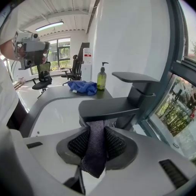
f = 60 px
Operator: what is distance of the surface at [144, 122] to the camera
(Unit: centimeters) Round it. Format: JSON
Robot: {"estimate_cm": 50}
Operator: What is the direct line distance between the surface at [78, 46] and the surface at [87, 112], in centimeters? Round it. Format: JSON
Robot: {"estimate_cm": 408}
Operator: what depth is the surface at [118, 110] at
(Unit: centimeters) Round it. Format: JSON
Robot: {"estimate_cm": 9}
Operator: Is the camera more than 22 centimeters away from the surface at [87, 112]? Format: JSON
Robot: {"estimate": false}
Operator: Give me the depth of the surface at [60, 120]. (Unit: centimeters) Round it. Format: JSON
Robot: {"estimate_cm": 21}
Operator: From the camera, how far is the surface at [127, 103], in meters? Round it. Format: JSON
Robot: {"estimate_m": 0.11}
